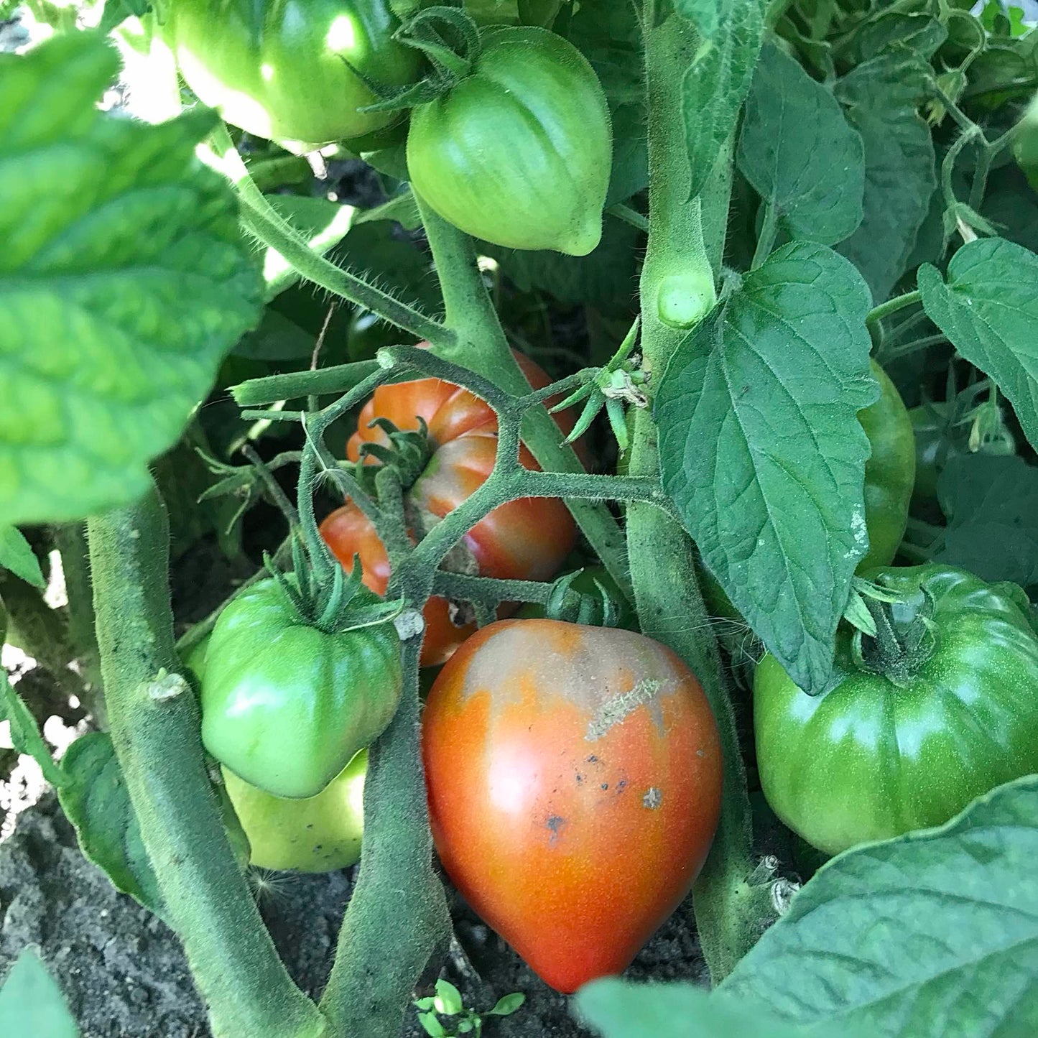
How far back from the lens is the red tomato @ (569, 788), in meters? 0.382
Measure the red tomato @ (569, 788) to the thick main stem @ (656, 529), straight line. I need it in meters. 0.079
Is the thick main stem @ (656, 529) further away from the camera than the green unripe tomato @ (517, 146)? yes
What's the as-the-crow-flies distance from the green leaflet @ (778, 447) to the green unripe tomato @ (517, 146), in meters? 0.093
